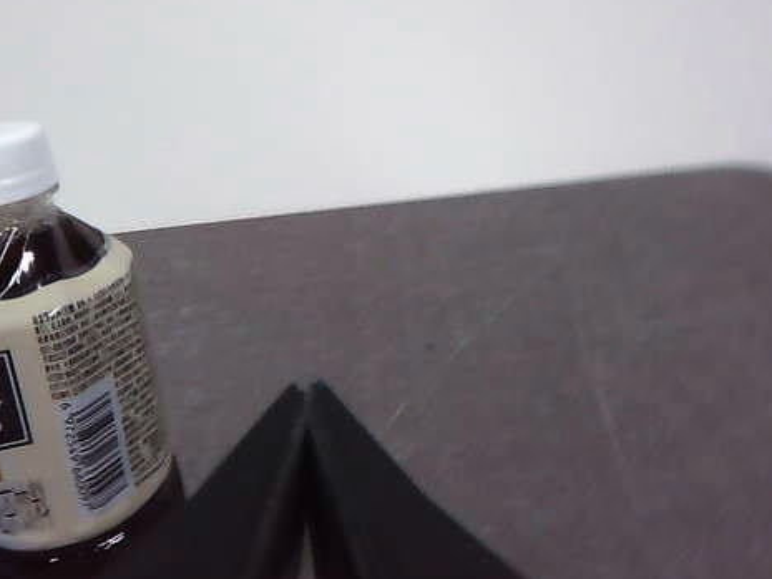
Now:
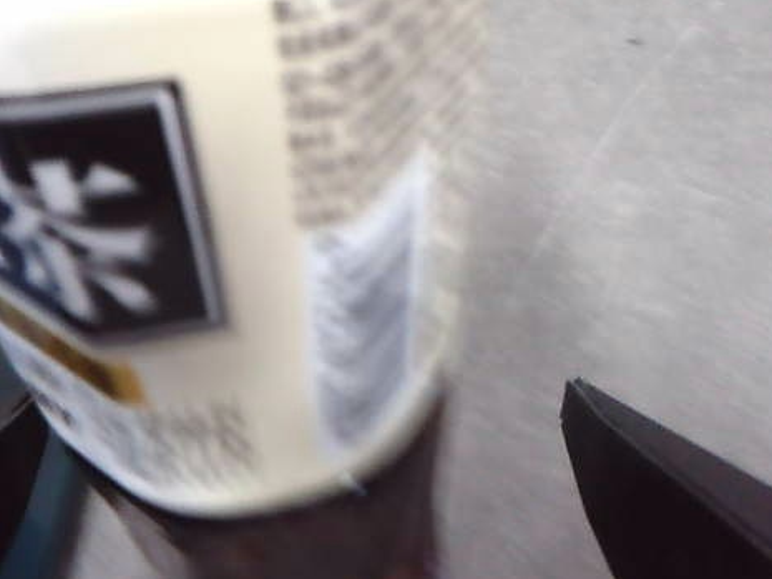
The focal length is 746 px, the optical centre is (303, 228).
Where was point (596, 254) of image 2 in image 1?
hidden
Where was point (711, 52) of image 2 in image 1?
[475, 350]
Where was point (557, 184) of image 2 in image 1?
hidden
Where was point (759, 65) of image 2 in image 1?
[505, 358]
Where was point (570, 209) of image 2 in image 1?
hidden
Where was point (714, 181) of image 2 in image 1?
[459, 436]
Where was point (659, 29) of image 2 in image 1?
[445, 336]
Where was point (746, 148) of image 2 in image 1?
[484, 413]
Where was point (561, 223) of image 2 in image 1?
hidden
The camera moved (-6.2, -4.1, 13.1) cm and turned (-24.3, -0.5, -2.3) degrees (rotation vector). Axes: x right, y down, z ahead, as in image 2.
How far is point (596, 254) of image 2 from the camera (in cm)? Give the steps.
Match in image 1: hidden, so can't triangulate
Depth by eye ≈ 24.7 cm
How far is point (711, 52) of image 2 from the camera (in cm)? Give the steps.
Match in image 1: (475, 350)
Lens distortion: small
Corrected for the turn = (475, 350) rotated by (24.3, 0.5, 2.3) degrees = (487, 35)
Shift in x = 487 − 711 = -224 px
Pixels from centre = 487 − 303 = 184 px
Depth = (focal length × move right − pixels from centre × move ahead) ÷ shift = (746 × (-6.2) − 184 × 13.1) ÷ (-224) = (-4625.2 − 2410.4) ÷ (-224) = -7035.6 ÷ (-224) = 31.4 cm
